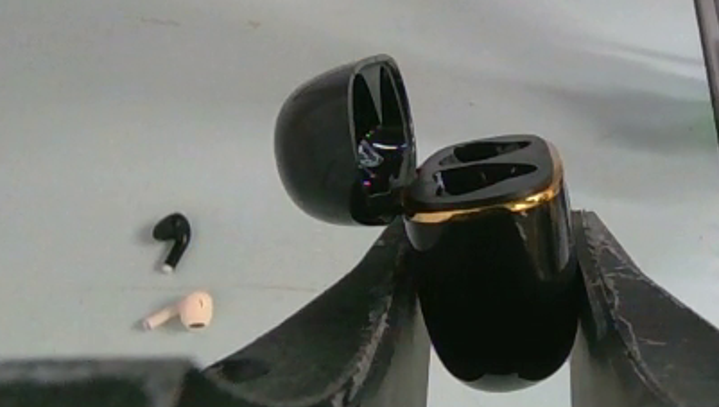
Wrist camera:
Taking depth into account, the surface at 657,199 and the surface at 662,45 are 0.156 m apart.
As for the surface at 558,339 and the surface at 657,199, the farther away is the surface at 657,199.
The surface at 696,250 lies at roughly 0.440 m from the camera.
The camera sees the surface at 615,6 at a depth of 0.579 m.
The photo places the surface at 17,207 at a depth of 0.449 m.
